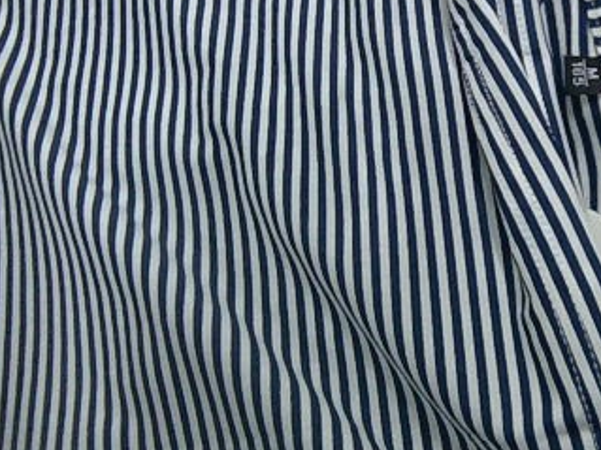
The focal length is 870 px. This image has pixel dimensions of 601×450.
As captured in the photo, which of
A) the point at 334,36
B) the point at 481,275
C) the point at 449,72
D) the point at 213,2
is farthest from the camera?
the point at 213,2

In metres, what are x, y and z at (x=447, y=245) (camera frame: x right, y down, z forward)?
(0.049, 0.007, 0.291)

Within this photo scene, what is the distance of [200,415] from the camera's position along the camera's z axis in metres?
0.306

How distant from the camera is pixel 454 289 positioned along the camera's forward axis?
28.4 centimetres

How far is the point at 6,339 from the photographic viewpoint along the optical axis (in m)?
0.348

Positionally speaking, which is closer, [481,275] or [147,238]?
[481,275]

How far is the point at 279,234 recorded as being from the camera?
311 mm

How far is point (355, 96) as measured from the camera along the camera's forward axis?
0.321 m

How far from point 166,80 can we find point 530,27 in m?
0.145

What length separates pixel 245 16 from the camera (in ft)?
1.148

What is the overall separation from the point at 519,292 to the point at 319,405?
0.075m

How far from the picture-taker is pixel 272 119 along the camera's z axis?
1.065 feet

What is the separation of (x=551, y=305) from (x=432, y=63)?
10.3cm

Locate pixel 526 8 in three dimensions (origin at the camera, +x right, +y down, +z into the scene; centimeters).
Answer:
(7.9, -7.6, 29.6)

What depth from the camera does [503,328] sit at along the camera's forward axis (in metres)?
0.275

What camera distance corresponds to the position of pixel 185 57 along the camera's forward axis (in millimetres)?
348

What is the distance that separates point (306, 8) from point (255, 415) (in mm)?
156

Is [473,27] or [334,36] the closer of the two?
[473,27]

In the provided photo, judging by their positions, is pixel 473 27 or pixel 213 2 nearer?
pixel 473 27

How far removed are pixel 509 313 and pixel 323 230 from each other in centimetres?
7.0

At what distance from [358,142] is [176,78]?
3.32 inches

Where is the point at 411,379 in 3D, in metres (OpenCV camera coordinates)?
(0.036, 0.050, 0.281)

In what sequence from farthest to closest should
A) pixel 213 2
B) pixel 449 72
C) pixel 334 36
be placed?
pixel 213 2 > pixel 334 36 > pixel 449 72
